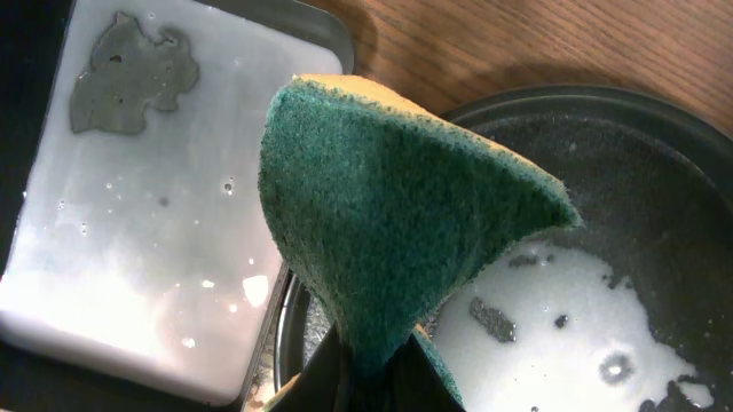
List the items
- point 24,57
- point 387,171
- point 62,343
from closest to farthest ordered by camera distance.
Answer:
point 387,171
point 24,57
point 62,343

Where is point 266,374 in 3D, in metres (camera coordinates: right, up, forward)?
(-0.069, -0.115, 0.252)

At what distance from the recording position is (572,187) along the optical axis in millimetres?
246

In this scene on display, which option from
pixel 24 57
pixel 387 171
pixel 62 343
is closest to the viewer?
pixel 387 171

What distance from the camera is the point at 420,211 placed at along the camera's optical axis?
0.070m

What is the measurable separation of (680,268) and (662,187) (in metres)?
0.060

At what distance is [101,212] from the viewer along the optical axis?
0.778 ft

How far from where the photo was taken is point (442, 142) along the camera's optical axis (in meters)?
0.068

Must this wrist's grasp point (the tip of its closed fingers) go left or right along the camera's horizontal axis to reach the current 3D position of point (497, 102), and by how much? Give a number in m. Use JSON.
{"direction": "right", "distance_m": 0.081}

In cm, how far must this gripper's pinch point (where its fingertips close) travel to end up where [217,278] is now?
18.0

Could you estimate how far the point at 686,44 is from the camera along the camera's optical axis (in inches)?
9.44

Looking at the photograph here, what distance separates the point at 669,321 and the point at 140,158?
1.230ft

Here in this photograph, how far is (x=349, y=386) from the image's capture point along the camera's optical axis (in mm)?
76

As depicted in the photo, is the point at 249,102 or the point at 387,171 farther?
the point at 249,102

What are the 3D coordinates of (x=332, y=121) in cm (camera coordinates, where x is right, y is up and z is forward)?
(-0.7, 1.6, 7.2)

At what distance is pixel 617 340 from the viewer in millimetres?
260

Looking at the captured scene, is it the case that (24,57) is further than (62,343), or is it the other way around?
(62,343)

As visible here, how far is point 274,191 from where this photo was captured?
0.260ft

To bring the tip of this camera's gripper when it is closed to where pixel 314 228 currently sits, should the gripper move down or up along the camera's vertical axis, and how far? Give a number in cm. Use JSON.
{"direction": "up", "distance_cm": 2.9}

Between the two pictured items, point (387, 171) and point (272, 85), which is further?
point (272, 85)

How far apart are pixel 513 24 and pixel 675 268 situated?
0.656 ft

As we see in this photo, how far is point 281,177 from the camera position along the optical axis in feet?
0.254

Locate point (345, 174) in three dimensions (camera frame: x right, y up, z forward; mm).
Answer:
(-4, 6, 71)

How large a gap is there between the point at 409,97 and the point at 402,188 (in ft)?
0.601

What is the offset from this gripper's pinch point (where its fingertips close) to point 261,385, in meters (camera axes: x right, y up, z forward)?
(-0.072, -0.089, 0.158)

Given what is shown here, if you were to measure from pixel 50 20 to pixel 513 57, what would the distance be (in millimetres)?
280

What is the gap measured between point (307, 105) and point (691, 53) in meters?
0.290
